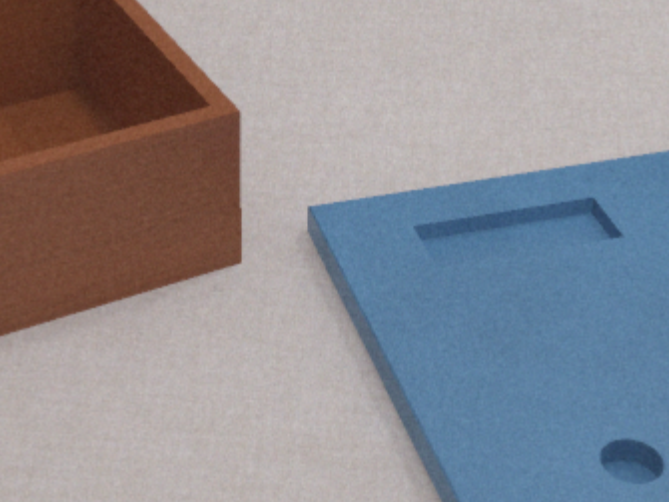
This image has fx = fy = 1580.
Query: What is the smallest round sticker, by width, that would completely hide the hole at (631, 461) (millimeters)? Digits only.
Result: 13
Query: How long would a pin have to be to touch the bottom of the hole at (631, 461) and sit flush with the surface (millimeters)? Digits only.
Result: 6
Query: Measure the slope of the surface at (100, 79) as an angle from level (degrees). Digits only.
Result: 90
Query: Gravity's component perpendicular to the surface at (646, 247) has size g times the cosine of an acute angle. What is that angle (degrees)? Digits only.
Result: 0
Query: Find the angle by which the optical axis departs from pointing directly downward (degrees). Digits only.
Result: 53
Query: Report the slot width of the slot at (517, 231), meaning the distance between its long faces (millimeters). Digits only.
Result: 18
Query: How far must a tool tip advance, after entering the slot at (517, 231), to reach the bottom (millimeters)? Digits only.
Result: 5
